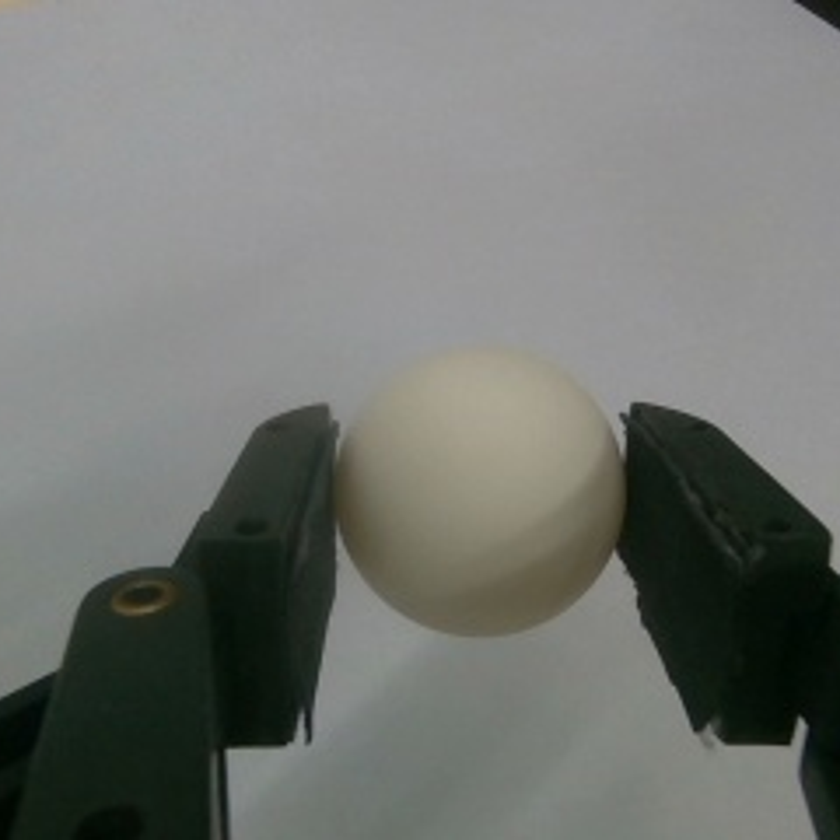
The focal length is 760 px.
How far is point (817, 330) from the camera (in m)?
0.288
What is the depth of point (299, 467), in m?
0.087
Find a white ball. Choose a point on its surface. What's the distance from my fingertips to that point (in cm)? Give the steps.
Where the fingertips would meet: at (471, 470), depth ≈ 11.4 cm
White ball: at (481, 463), depth ≈ 8.1 cm
Ahead = object depth − fingertip depth = 8.1 − 11.4 = -3.3 cm
Right of the fingertips ≈ -0.2 cm
Down from the fingertips ≈ -0.3 cm
Total distance = √(ahead² + right² + down²) = √((-3.3)² + (-0.2)² + (-0.3)²) = 3.3 cm
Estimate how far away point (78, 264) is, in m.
0.237
